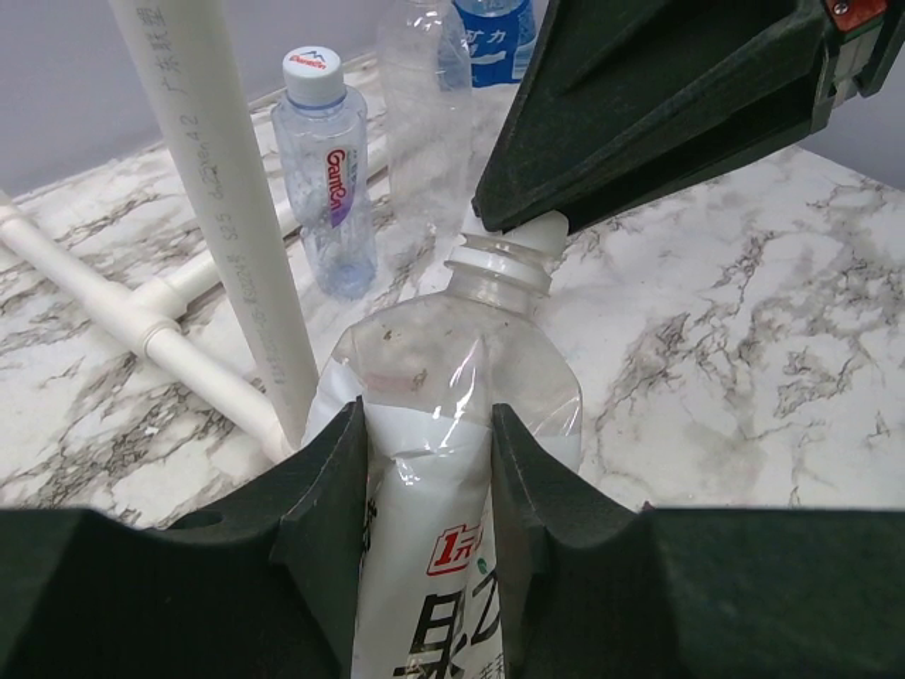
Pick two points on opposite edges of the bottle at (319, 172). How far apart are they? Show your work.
Real size ≈ 5.2 cm
Opposite edges: (285, 175), (367, 170)
Size in pixels = √((367 - 285)² + (175 - 170)²) = 82 px
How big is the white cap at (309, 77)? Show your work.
Real size ≈ 3.2 cm
Opposite edges: (284, 81), (343, 72)
Size in pixels = √((343 - 284)² + (81 - 72)²) = 60 px
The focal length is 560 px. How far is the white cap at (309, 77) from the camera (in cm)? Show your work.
Depth = focal length · real size / size in pixels = 560 · 3.2 / 60 = 29.9 cm
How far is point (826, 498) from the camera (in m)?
0.340
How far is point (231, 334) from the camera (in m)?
0.412
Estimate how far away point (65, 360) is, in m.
0.395
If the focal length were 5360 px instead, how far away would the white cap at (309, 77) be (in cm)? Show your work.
Depth = focal length · real size / size in pixels = 5360 · 3.2 / 60 = 285.9 cm
